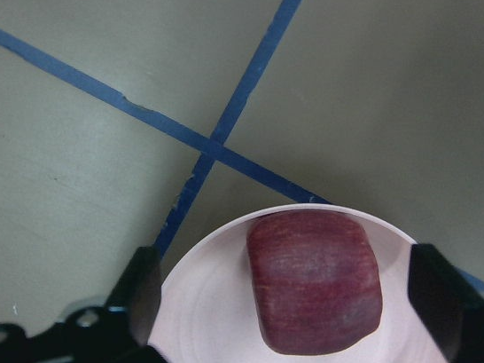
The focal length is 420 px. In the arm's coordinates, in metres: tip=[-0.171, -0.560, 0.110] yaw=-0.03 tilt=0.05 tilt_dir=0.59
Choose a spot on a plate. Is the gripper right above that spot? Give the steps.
Plate: pixel (206, 327)
Where the gripper would land: (268, 189)
Error right in the image: about -0.042 m
Error up in the image: about -0.091 m
Image right, in the arm's axes = (cos(yaw), sin(yaw)) = (cos(-0.03), sin(-0.03)) = (1.000, -0.030)
Image up, in the arm's axes = (-sin(yaw), cos(yaw)) = (0.030, 1.000)
Move = error right * image right + error up * image up = -0.042 * (1.000, -0.030) + (-0.091) * (0.030, 1.000) = (-0.045, -0.090) m
Target = tip + move = (-0.171, -0.560) + (-0.045, -0.090) = (-0.216, -0.650) m
Distance to move = sqrt((-0.045)^2 + (-0.090)^2) = 0.101 m
Lined up (within 0.02 m)? 0.101 >= 0.02, so no
